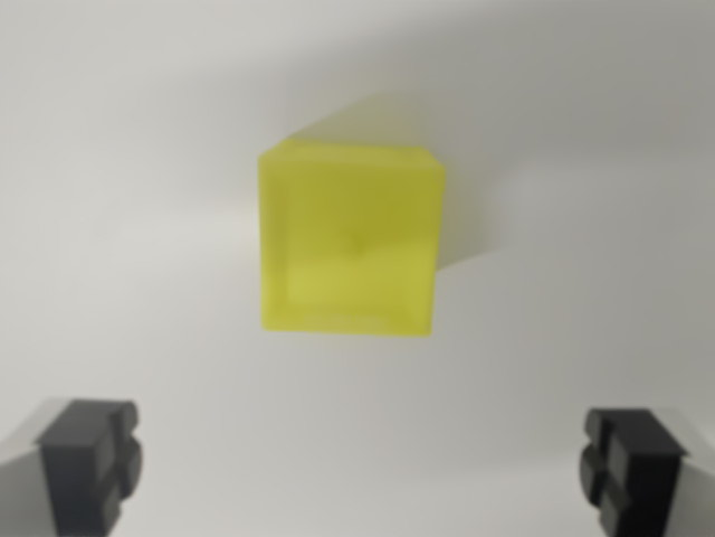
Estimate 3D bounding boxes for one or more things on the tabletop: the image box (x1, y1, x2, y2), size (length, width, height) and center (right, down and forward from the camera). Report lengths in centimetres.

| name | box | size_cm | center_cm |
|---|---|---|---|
| yellow cube | [259, 139, 445, 336] | [5.3, 5.2, 5.4] | [-0.2, -1.4, 19.0] |

